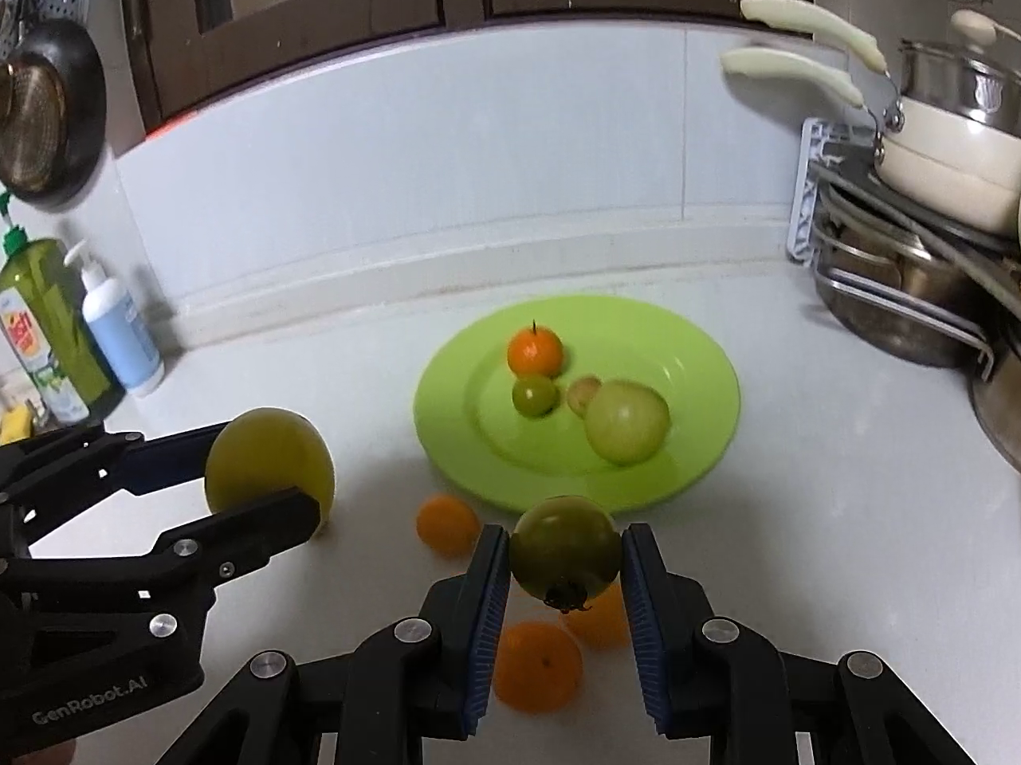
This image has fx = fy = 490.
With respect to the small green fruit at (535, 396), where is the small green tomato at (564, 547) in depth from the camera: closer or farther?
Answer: closer
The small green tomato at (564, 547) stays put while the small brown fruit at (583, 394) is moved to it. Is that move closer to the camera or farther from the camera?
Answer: closer
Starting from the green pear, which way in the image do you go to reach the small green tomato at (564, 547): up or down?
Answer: down
